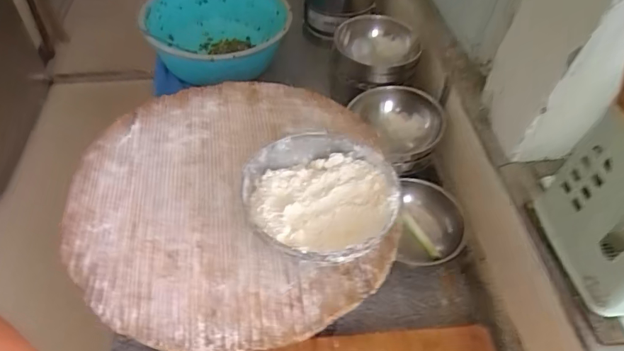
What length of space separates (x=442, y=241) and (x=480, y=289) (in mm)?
80

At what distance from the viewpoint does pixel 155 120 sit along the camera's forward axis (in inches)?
26.47

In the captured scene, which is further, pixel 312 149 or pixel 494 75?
pixel 494 75

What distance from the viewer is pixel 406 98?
2.361 feet

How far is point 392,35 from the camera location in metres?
0.775

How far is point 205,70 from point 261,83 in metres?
0.172

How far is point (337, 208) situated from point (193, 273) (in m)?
0.182

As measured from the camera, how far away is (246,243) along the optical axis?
53.6 cm

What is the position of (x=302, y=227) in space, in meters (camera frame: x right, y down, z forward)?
(-0.012, 0.056, 0.488)

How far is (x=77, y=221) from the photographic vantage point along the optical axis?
53.9cm

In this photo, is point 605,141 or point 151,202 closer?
point 605,141

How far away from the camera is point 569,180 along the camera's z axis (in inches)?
18.85

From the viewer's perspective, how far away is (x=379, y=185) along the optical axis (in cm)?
52.1

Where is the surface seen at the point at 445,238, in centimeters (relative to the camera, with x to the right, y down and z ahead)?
(17.3, 8.4, 61.3)

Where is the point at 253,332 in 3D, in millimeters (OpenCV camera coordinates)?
(-61, 162, 462)

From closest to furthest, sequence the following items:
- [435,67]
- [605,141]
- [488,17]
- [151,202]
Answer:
1. [605,141]
2. [151,202]
3. [488,17]
4. [435,67]

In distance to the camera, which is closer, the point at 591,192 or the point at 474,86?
the point at 591,192

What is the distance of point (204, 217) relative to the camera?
56.1 cm

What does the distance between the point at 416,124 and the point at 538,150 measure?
0.604 ft

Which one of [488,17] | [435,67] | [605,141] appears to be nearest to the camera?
[605,141]

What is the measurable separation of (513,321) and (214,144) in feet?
1.478

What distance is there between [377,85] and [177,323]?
47.5cm

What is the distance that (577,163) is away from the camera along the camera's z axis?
18.49 inches
